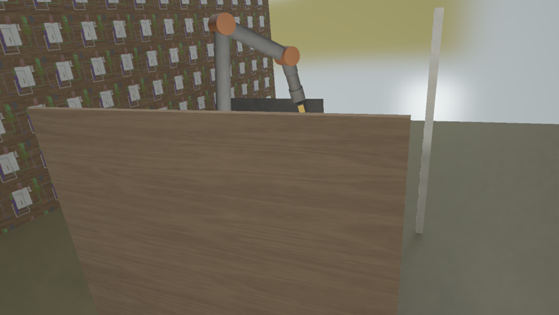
Which one is closer up, the spot at pixel (42, 290) or the spot at pixel (314, 104)?
=> spot at pixel (314, 104)
Which one is closer to the lens, the spot at pixel (215, 181) or the spot at pixel (92, 228), in this image?
=> spot at pixel (215, 181)
What distance separates the spot at pixel (218, 83) from the camera, in metres?
=> 1.19
Report the depth value at the spot at pixel (249, 106). Use metres.
=> 1.69
For this image, determine the depth of the spot at pixel (287, 62). Use metres.
=> 1.25
